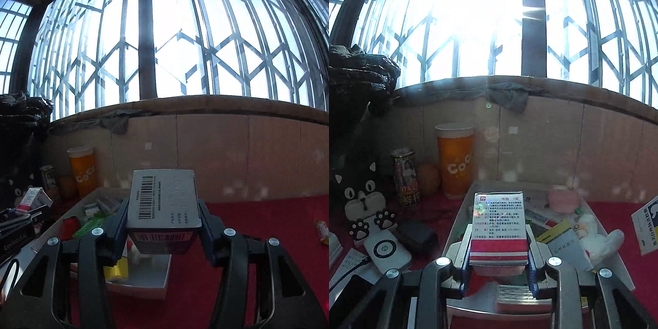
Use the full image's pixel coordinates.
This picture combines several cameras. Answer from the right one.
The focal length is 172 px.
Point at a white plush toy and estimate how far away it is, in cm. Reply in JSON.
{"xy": [598, 237], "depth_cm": 20.7}
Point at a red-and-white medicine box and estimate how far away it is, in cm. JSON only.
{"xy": [499, 226], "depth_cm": 9.6}
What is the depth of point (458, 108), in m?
0.368
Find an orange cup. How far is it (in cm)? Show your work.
Location: (454, 159)
Edge pixels: (440, 162), (471, 159)
Apparent span = sqrt((471 - 440)^2 + (162 - 159)^2) = 31 px
Physical span ≈ 6.8 cm
Distance from the camera = focal length * physical span / apparent span = 172 * 6.8 / 31 = 37.7 cm
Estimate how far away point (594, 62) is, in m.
0.383
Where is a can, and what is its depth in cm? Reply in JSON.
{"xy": [406, 176], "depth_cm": 29.8}
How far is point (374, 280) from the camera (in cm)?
17.0
